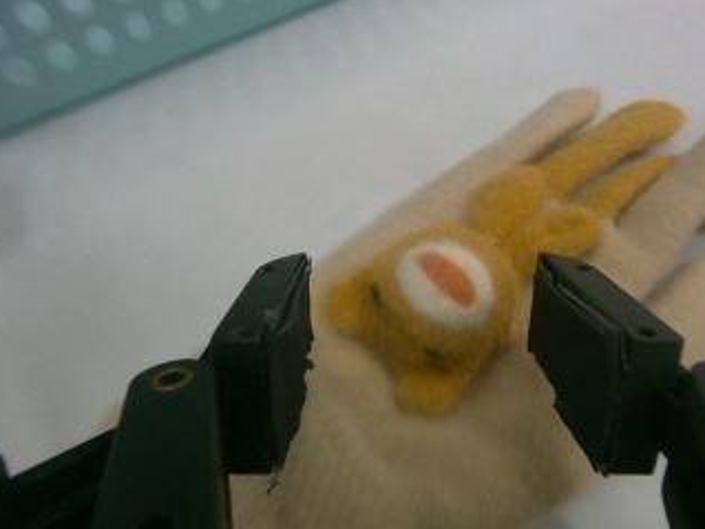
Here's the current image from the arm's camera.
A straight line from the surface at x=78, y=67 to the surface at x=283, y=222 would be 107 mm long.
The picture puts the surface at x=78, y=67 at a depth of 190 mm.
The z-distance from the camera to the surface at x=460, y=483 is 101 mm.
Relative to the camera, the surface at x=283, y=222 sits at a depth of 161 mm.
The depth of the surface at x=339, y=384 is 114 mm.
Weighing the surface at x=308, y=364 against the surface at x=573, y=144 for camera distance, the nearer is the surface at x=308, y=364.
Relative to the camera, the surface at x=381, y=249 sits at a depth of 130 mm.
